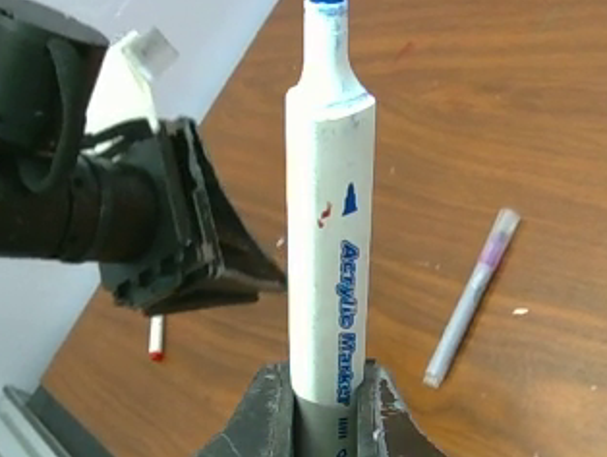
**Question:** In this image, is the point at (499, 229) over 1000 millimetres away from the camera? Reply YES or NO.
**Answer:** NO

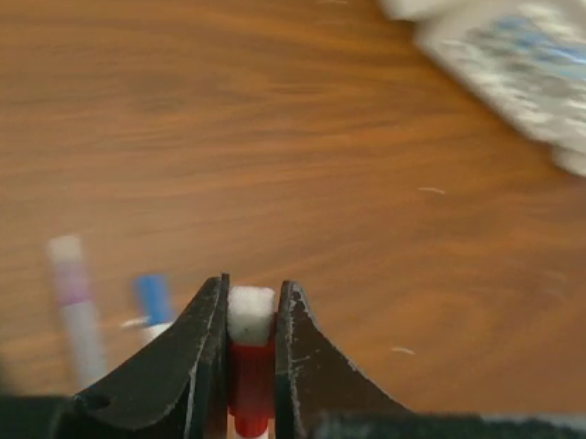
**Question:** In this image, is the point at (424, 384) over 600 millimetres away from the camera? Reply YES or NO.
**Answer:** NO

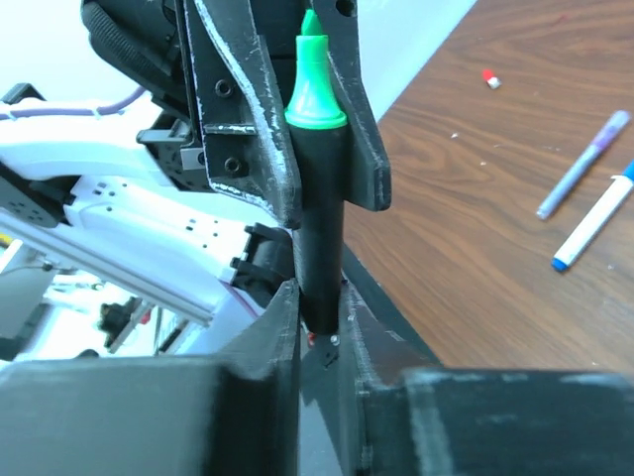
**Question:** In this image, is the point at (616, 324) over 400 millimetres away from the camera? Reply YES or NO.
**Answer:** NO

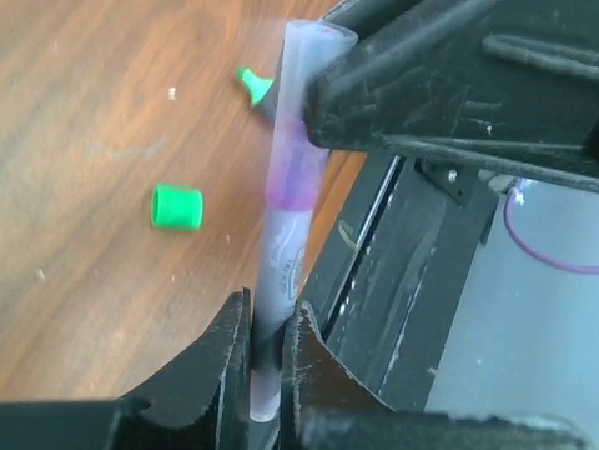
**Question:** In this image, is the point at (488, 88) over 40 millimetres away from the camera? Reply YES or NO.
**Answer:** YES

